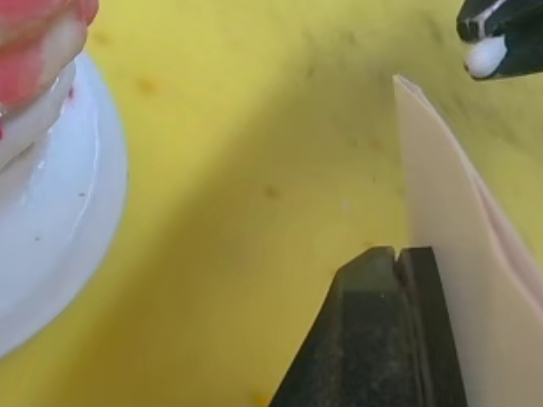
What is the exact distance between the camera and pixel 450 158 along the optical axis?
0.259 ft

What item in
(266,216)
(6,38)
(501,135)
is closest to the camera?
(6,38)

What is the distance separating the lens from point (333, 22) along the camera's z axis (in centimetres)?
24.7

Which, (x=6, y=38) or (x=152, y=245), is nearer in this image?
(x=6, y=38)

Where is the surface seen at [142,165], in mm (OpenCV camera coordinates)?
(-28, -9, 160)

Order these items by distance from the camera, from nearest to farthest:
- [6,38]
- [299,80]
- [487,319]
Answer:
[487,319]
[6,38]
[299,80]

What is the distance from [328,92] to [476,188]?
0.491ft

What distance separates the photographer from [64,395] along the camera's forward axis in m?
0.121

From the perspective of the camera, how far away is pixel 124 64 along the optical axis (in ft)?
0.590

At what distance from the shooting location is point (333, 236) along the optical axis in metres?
0.178

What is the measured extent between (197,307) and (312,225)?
1.73 inches

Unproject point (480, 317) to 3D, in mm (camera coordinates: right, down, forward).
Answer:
(19, 10, 62)

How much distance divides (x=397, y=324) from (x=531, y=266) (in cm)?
1.4

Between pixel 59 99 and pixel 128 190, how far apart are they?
3.5 cm

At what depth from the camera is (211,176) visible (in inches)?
6.67

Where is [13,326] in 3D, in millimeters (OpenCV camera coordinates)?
(-39, 19, 113)

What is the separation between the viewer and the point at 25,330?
114 millimetres

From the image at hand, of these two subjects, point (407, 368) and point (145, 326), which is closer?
point (407, 368)

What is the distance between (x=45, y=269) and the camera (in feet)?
0.400

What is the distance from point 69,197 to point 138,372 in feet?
0.112

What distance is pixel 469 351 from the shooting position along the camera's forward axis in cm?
6.3

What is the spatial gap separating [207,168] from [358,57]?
93 millimetres

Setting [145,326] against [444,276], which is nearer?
[444,276]
